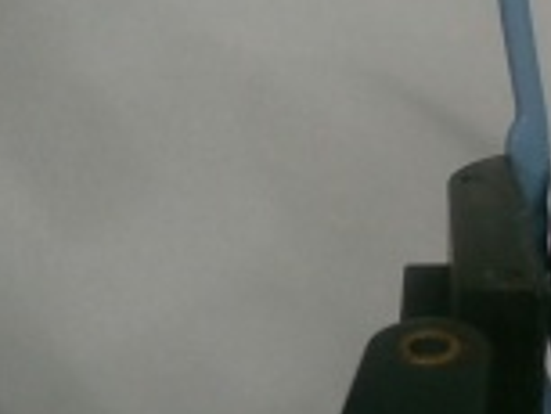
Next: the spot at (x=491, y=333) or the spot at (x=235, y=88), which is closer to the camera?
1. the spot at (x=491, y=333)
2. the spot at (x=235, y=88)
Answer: 1. the spot at (x=491, y=333)
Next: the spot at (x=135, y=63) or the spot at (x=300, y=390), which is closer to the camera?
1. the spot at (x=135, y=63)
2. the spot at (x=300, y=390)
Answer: 2. the spot at (x=300, y=390)
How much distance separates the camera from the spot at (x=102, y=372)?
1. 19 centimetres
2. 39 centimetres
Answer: 1. 19 centimetres
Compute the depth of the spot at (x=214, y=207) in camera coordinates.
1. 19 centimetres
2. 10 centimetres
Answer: 1. 19 centimetres
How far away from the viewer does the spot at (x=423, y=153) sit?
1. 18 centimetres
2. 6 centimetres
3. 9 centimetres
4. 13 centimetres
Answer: 1. 18 centimetres
